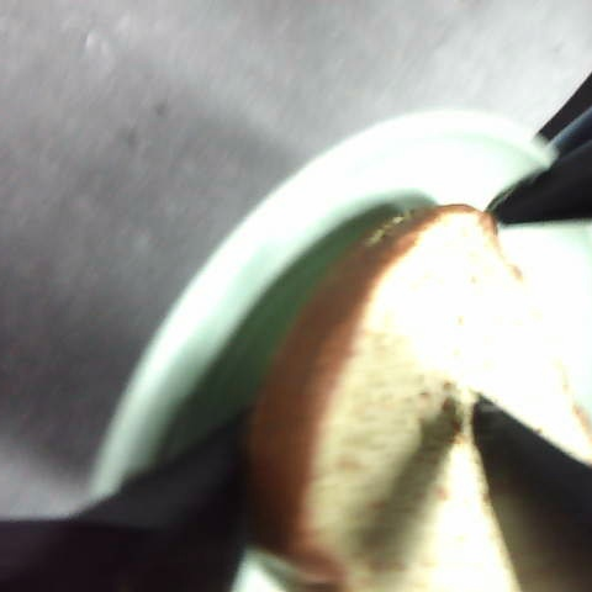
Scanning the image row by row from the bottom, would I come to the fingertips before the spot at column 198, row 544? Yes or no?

No

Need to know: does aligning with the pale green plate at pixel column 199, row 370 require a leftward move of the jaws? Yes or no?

Yes

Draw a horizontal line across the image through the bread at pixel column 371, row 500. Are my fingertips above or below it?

Above

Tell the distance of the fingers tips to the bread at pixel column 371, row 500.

Around 2.9 centimetres

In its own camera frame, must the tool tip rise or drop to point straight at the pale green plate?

Up

